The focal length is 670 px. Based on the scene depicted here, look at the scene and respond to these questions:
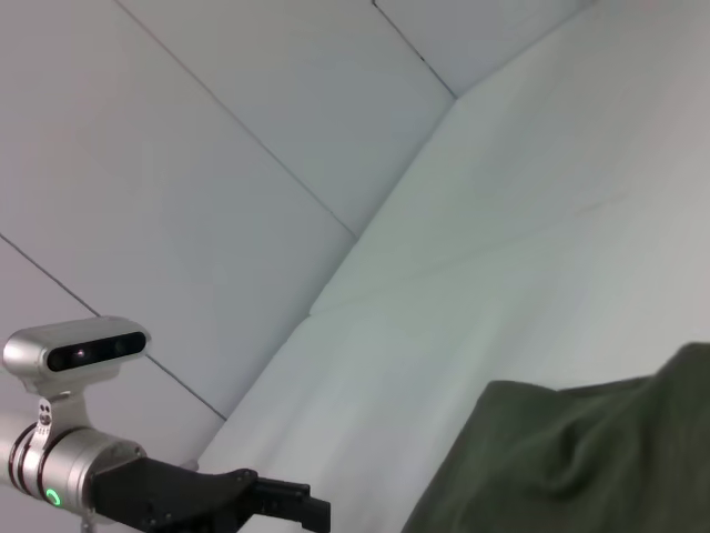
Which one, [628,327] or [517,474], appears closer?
[517,474]

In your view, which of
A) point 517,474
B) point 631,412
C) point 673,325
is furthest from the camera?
point 673,325

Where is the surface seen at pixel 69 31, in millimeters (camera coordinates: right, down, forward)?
(-431, -352, 1003)

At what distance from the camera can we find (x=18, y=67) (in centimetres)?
95.4

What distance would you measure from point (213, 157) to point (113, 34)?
0.231m

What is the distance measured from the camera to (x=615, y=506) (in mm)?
289

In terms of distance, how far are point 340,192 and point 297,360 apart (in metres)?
0.374

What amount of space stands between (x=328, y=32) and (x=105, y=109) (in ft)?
1.464

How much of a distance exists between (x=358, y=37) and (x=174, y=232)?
1.766 feet

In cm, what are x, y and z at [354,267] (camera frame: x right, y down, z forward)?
(-1.1, -0.5, 107.7)

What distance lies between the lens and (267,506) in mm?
430

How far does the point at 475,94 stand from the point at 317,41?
31.1 centimetres

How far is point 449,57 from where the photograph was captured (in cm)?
130.8

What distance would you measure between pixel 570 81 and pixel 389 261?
0.342 meters

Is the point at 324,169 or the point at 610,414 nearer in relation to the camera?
the point at 610,414

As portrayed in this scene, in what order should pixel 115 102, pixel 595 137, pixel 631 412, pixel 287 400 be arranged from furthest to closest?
pixel 115 102, pixel 287 400, pixel 595 137, pixel 631 412

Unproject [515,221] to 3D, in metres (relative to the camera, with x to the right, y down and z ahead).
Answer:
(0.163, -0.051, 0.714)

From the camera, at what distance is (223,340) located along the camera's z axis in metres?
1.034

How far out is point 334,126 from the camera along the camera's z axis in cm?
122.4

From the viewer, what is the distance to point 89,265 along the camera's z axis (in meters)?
0.956

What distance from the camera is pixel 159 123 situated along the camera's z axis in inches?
41.41

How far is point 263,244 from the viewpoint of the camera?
110.5 cm

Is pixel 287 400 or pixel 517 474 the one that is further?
pixel 287 400
